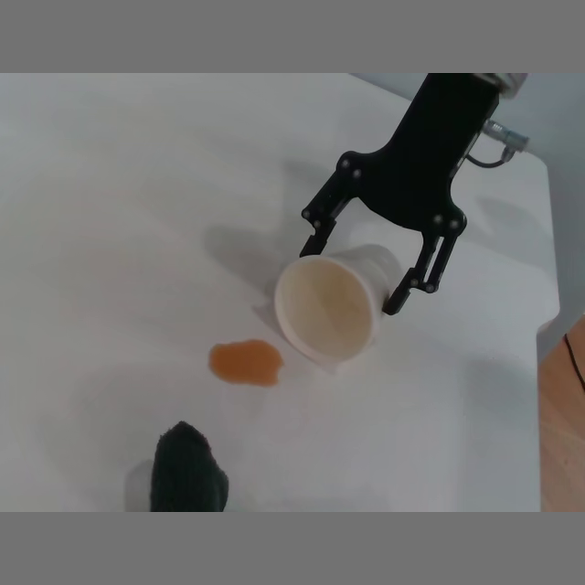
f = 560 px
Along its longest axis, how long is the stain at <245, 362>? 4.7 cm
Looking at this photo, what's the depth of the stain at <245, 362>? 34.8 cm
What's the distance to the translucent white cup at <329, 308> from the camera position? 38.0 cm
